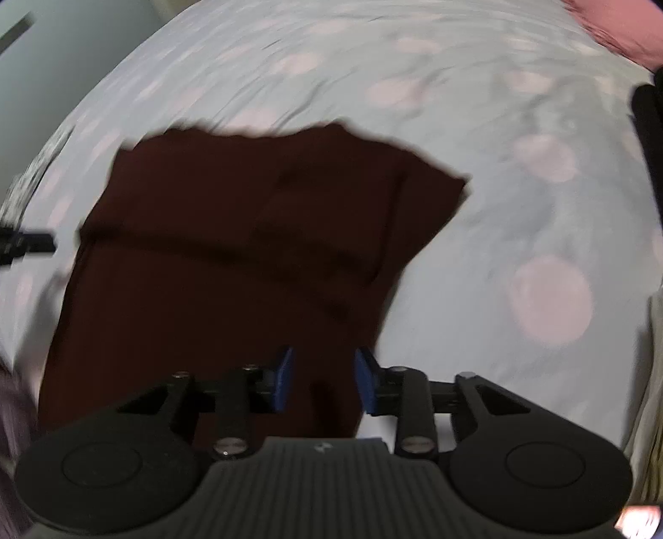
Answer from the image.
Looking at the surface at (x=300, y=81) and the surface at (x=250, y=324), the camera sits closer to the surface at (x=250, y=324).
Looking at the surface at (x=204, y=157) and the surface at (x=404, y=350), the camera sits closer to the surface at (x=404, y=350).
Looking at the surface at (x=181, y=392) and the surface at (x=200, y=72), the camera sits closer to the surface at (x=181, y=392).
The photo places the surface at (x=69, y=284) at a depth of 28.7cm.
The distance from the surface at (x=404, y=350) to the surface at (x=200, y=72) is 56.3cm.
